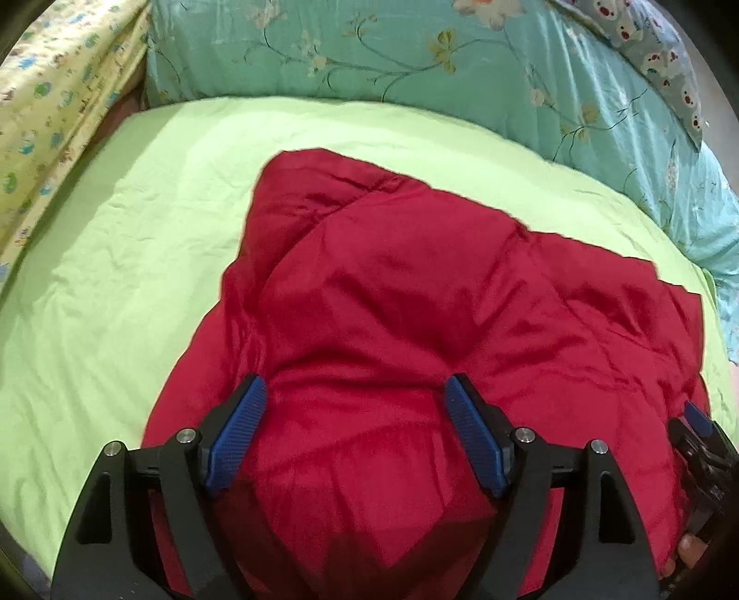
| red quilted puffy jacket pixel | [416, 296] |
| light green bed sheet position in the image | [116, 277] |
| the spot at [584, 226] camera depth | 28.9 cm. |
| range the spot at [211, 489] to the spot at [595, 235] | 45.8 cm. |
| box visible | No. |
